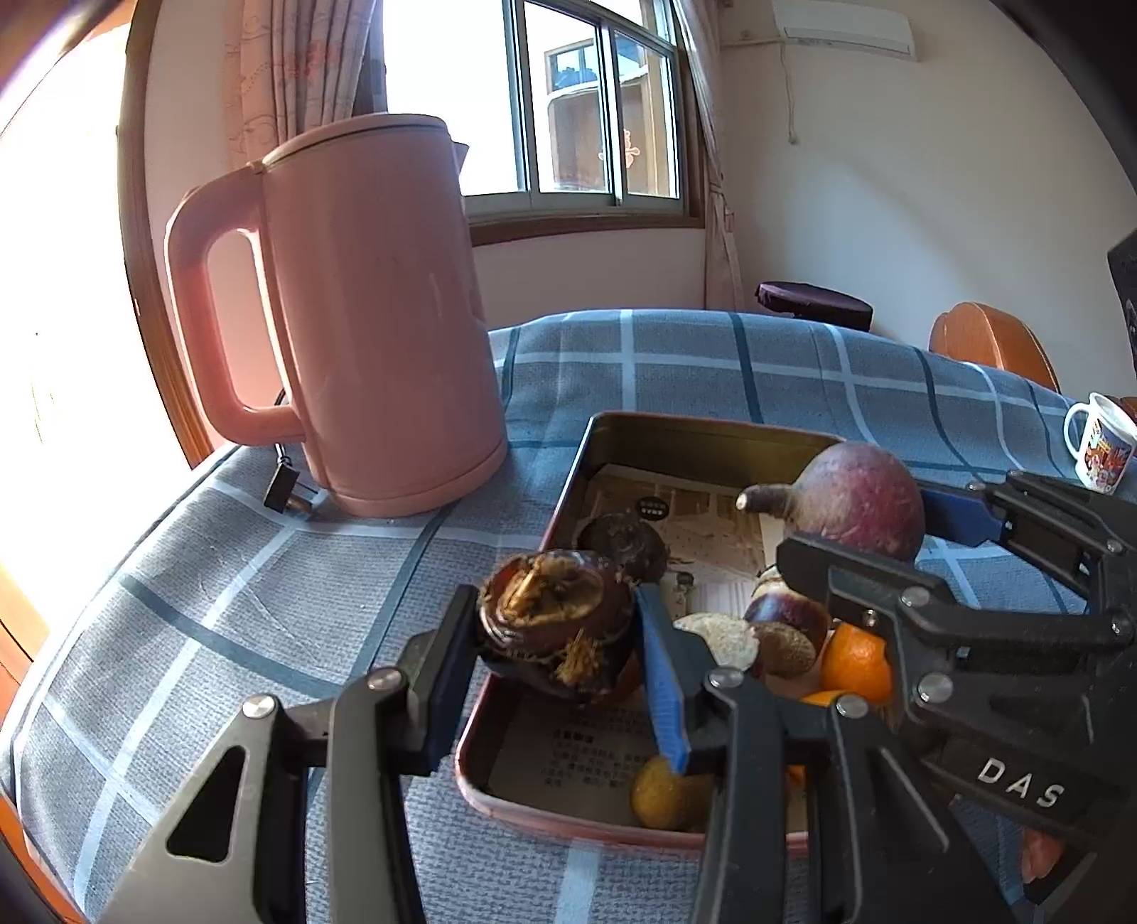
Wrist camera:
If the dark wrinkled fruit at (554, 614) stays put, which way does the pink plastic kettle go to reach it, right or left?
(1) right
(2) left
1
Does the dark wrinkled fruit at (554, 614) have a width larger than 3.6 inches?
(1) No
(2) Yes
1
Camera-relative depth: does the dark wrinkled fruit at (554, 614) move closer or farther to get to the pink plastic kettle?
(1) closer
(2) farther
2
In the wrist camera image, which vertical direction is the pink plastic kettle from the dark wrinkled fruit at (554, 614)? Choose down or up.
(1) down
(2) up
2
